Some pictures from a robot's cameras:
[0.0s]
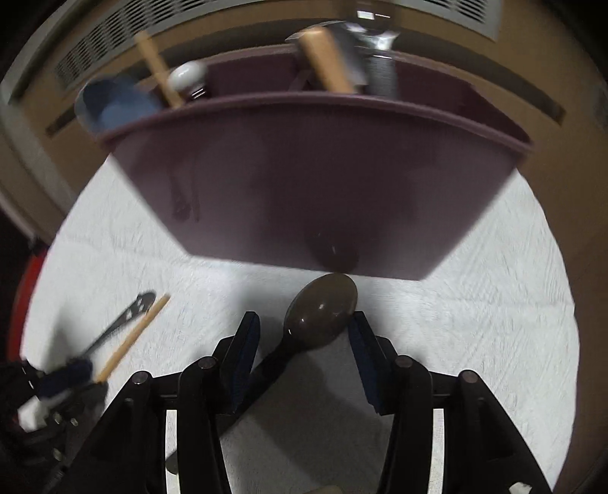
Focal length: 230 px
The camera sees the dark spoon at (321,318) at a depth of 111 mm.
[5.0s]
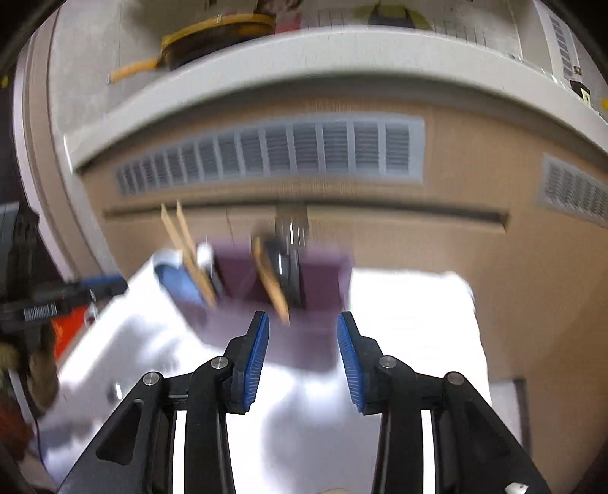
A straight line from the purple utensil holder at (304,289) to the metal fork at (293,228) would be 63 mm long.
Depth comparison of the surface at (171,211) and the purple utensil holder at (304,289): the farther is the surface at (171,211).
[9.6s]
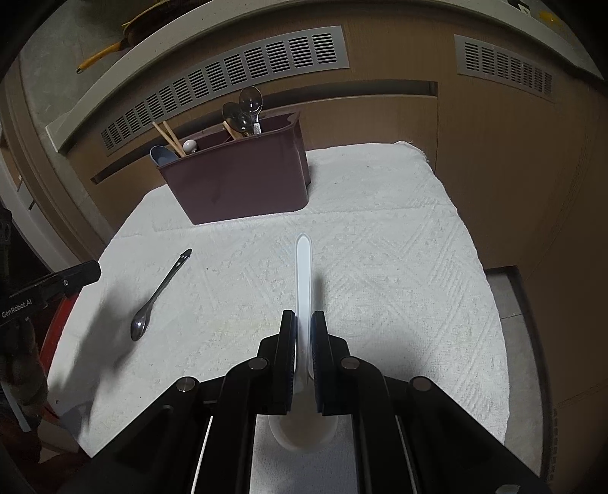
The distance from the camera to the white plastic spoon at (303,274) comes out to 146 mm.
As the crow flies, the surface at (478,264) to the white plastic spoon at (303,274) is 166 mm.
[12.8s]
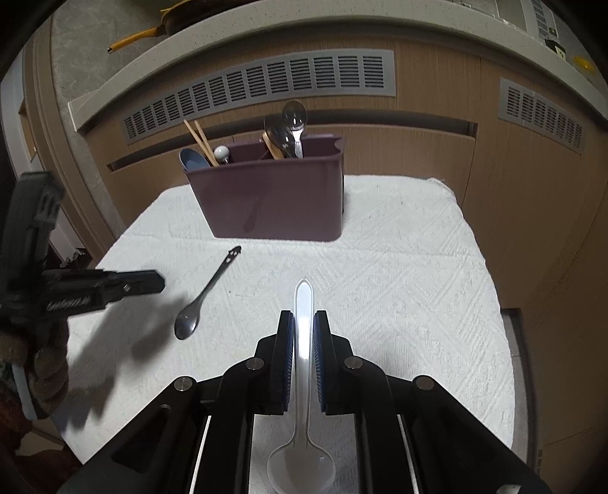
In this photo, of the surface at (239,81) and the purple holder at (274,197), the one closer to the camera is the purple holder at (274,197).
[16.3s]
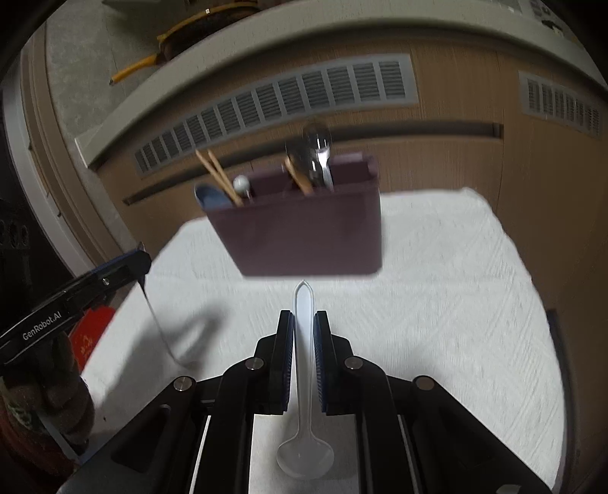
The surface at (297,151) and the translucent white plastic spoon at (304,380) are 218 mm apart.
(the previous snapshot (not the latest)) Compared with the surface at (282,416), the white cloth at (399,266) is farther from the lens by 88 mm.
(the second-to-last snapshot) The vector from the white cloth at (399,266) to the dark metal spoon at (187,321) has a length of 228 mm.
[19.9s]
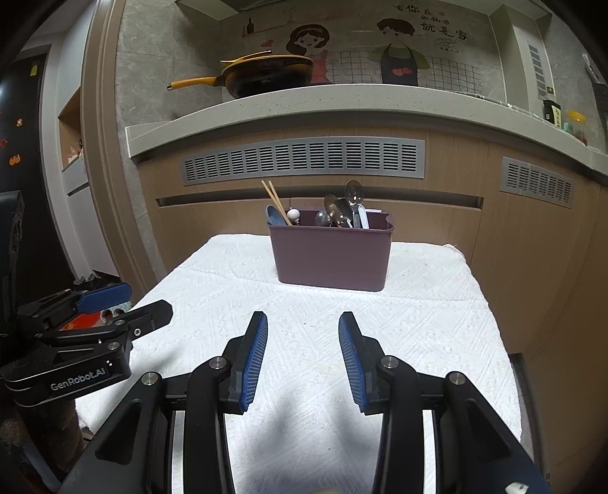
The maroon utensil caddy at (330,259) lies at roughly 344 mm from the camera.
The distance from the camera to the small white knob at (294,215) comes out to 388 mm.
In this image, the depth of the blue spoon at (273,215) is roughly 355 mm.
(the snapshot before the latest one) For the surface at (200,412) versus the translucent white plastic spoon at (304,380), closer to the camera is the surface at (200,412).
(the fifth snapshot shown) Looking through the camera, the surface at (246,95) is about 297 mm away.
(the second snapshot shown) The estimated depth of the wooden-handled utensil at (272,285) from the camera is 221 mm.
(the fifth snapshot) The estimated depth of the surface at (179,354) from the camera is 224 mm.
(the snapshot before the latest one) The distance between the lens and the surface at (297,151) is 236 mm.
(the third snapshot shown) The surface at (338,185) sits 299 mm from the camera.
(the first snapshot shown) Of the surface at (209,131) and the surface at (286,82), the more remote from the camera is the surface at (286,82).
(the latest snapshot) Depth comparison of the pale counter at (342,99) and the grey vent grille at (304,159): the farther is the grey vent grille.
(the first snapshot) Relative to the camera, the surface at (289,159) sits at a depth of 69 mm.
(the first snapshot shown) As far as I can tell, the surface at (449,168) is 61 mm from the camera.
